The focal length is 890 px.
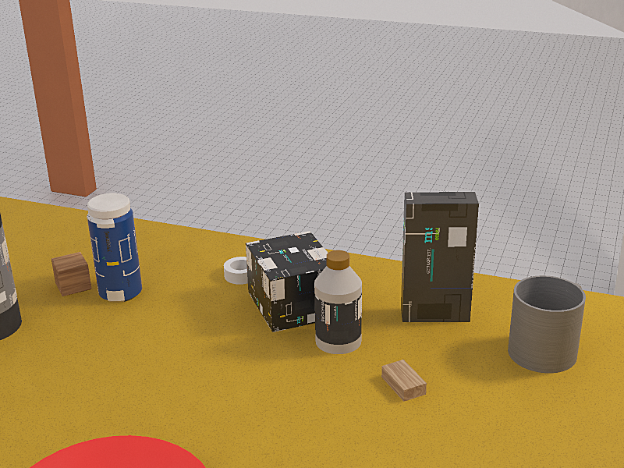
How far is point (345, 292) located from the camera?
113.5 cm

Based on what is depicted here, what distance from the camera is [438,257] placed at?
46.91 inches

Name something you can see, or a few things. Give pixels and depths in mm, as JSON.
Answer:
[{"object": "cube", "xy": [71, 274], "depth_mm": 1309}, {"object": "block", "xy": [403, 380], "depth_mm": 1095}]

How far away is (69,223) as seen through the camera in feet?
5.033

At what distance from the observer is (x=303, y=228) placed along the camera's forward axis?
3.137 m

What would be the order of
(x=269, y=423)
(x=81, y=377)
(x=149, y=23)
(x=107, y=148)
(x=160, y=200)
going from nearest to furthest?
(x=269, y=423), (x=81, y=377), (x=160, y=200), (x=107, y=148), (x=149, y=23)

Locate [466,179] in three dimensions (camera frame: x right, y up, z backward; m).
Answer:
(0.601, 0.211, -3.478)

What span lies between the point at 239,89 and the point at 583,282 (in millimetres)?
2304

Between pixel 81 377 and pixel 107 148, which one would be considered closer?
pixel 81 377

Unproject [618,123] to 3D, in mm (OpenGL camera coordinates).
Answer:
(1370, 494, -3990)

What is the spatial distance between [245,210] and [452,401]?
2248 mm

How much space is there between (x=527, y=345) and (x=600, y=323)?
0.165 meters

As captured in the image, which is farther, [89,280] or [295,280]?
[89,280]

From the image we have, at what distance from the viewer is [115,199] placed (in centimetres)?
126.0

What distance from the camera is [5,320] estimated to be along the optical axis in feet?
3.986

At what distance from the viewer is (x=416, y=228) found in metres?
1.172

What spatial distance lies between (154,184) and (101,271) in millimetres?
2255

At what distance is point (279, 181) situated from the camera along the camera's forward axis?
11.477ft
